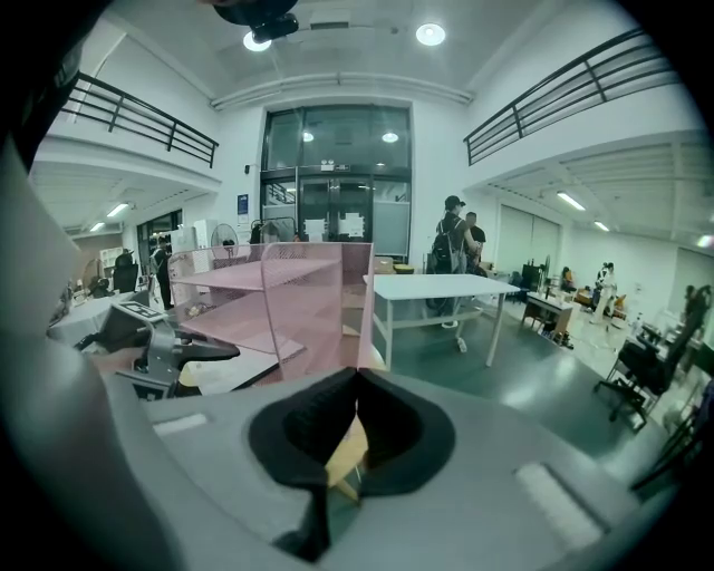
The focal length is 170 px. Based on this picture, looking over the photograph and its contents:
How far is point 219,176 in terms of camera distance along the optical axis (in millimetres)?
2889

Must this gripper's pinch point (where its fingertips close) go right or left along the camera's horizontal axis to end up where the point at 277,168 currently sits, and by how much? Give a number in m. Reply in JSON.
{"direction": "left", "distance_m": 1.868}

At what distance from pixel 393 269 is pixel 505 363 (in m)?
2.474

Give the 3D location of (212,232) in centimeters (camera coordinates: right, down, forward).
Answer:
(-339.8, -123.2, 309.8)

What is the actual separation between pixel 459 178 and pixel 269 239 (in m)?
4.356

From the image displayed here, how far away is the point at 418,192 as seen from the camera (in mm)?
3204

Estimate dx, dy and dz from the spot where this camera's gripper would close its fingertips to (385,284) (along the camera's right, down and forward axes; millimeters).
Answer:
(178, -56, 965)

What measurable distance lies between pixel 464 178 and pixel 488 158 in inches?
31.83

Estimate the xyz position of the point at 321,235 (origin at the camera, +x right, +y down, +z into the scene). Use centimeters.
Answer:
(-82.8, -111.4, 365.0)

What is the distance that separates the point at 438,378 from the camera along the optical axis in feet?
3.912

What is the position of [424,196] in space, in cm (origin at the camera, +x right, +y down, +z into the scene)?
(140.3, -189.7, 323.1)

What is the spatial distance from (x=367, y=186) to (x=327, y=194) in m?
0.897

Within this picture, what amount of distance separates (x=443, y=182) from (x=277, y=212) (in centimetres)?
380.3

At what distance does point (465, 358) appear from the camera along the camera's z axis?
1.404 metres

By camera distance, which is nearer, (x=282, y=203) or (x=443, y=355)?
(x=443, y=355)

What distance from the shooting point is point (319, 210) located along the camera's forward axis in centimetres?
350.6

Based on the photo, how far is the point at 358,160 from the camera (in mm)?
3254

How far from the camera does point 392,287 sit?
3.338 feet

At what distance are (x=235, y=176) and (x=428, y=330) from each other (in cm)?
486.8

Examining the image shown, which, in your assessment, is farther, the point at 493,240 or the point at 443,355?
the point at 493,240

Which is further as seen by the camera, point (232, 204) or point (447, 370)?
point (232, 204)

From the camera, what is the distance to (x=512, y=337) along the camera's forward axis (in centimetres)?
169.5

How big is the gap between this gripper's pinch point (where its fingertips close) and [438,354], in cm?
174.6

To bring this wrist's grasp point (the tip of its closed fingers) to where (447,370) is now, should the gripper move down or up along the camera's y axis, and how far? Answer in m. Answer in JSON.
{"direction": "down", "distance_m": 0.690}

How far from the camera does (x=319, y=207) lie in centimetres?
349.1
